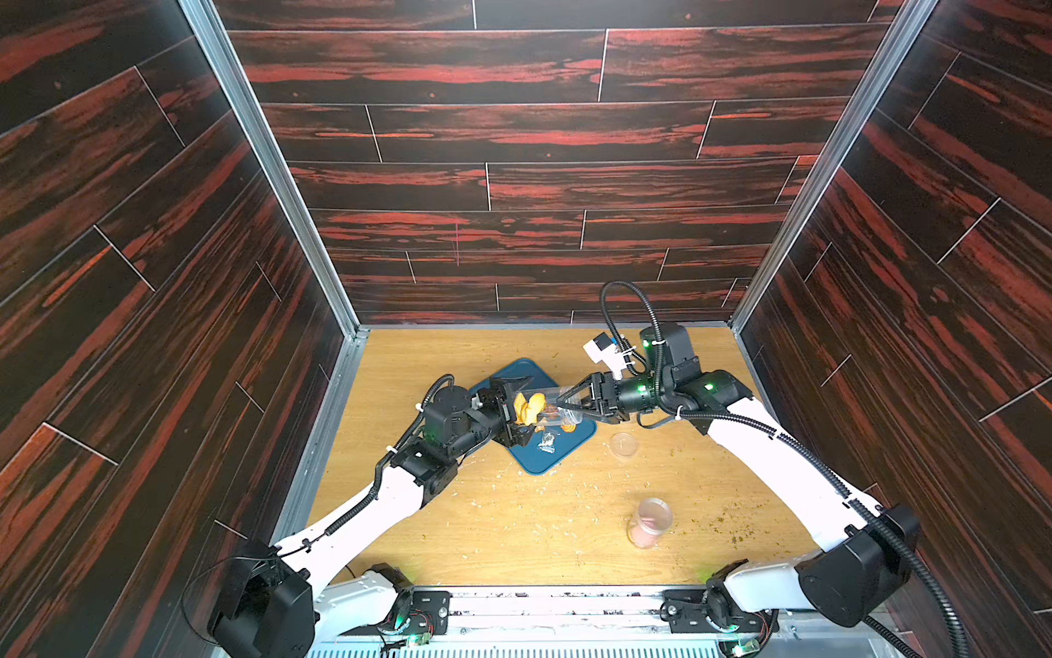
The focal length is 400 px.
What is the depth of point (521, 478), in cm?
92.2
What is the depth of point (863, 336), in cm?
78.3
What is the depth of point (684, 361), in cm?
58.0
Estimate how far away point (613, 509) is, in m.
0.88
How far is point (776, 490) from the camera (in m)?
0.48
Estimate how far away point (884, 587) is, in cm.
42.5
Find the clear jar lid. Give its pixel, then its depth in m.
(623, 444), 0.973 m
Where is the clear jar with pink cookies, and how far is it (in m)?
(653, 517), 0.825 m
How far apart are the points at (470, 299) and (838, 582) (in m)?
0.99
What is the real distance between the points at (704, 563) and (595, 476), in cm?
27.1
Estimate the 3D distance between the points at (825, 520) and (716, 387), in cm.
18.7
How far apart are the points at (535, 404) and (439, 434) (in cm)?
20.0
